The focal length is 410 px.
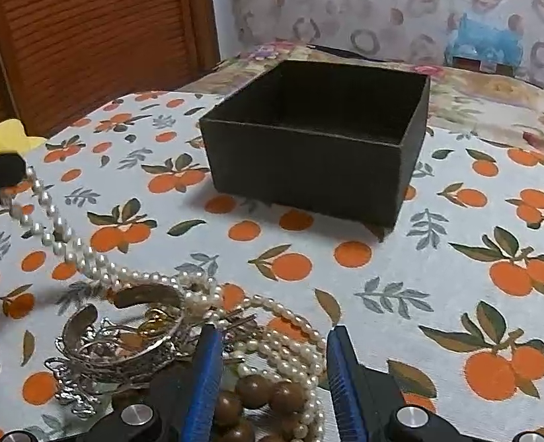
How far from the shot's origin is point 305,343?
18.2cm

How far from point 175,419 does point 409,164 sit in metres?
0.21

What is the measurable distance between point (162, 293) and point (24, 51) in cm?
91.1

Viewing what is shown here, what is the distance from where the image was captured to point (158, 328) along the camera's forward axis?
181 millimetres

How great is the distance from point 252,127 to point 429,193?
126mm

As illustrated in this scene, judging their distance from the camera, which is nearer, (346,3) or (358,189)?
(358,189)

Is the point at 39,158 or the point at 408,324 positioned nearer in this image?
the point at 408,324

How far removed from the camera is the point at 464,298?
0.625 feet

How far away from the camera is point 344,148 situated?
0.22 m

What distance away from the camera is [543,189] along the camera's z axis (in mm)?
253

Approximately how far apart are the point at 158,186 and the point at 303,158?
0.12 metres

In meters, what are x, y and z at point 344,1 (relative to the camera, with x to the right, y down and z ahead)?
(0.374, -1.154, 1.897)

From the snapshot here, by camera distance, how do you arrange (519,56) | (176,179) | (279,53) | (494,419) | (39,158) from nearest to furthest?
1. (494,419)
2. (176,179)
3. (39,158)
4. (279,53)
5. (519,56)

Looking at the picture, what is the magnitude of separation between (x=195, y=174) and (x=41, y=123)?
0.80 m

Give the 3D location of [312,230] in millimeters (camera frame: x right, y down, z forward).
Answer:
(25, 6, 245)

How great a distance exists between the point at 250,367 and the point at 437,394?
0.276 ft

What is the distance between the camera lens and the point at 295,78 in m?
0.33

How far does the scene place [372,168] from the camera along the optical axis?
21.6 centimetres

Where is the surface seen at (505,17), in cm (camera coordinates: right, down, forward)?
(113.3, -100.9, 157.4)

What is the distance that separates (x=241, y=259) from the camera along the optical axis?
231 millimetres

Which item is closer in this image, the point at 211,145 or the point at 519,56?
the point at 211,145

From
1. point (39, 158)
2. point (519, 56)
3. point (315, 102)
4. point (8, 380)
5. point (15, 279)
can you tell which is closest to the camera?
point (8, 380)

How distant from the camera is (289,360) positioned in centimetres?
17.3
